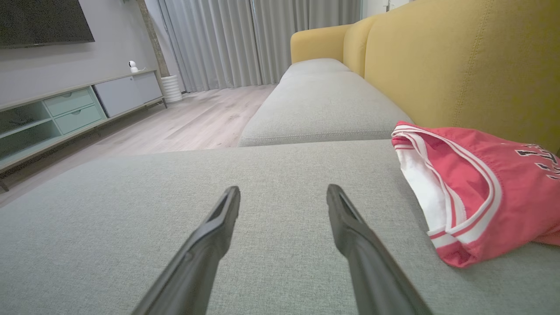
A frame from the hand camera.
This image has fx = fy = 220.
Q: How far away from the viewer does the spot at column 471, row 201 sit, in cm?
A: ~21.0 cm
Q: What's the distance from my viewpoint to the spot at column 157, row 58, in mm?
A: ~2974 mm
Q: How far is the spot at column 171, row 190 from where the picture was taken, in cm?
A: ~35.4 cm
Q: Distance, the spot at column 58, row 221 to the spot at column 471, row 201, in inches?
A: ~22.2 in
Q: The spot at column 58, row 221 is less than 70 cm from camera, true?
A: Yes
